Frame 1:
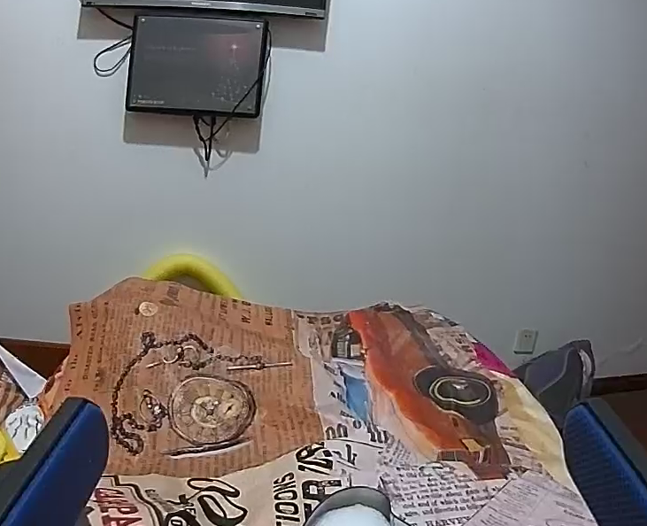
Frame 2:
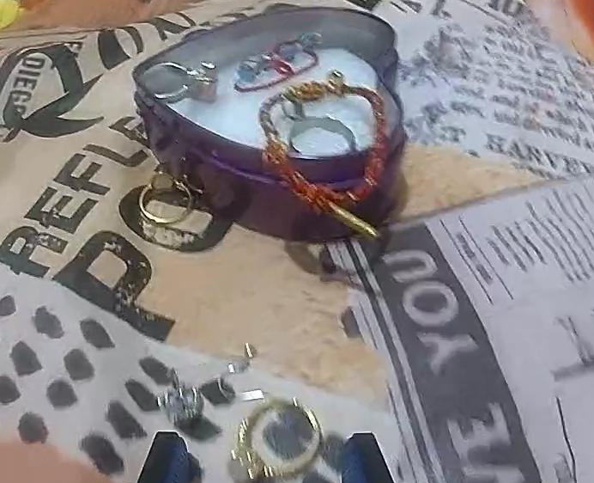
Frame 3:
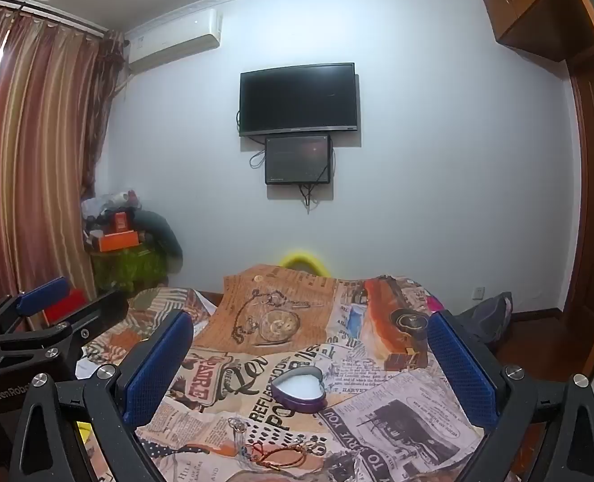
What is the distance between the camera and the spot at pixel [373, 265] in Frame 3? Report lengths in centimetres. 166
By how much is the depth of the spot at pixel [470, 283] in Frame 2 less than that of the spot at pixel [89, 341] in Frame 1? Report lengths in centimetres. 65
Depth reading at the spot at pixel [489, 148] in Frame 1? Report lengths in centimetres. 170
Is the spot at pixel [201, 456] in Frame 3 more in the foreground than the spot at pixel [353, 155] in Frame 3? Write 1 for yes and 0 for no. 1
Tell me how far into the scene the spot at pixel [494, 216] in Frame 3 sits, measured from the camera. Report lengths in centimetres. 143
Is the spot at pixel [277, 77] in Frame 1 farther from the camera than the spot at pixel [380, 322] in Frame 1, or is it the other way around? spot at pixel [277, 77] in Frame 1
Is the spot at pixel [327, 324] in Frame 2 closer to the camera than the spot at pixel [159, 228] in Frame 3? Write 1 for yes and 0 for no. 1
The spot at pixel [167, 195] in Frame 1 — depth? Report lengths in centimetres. 158
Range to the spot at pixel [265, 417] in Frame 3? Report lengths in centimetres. 39
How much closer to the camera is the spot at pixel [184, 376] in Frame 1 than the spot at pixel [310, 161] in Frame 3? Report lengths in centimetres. 75
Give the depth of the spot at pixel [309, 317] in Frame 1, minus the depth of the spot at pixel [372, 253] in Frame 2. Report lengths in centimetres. 94
